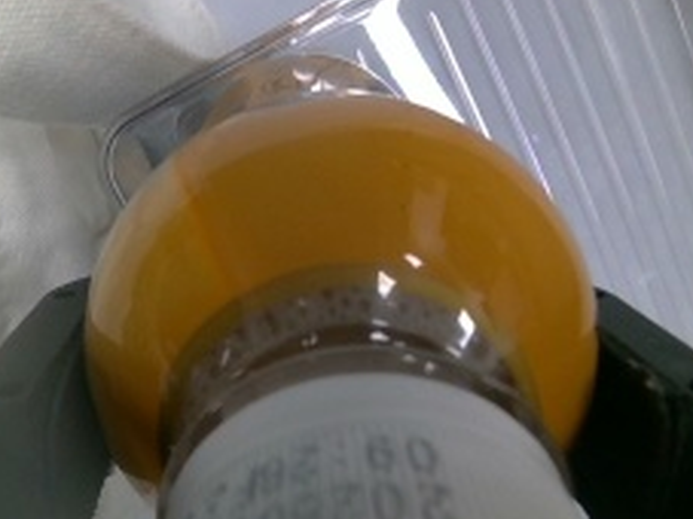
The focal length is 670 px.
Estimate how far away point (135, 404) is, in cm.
7.7
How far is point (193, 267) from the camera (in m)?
0.073
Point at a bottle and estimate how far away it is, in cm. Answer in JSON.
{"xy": [340, 309], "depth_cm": 6.6}
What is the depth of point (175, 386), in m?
0.072
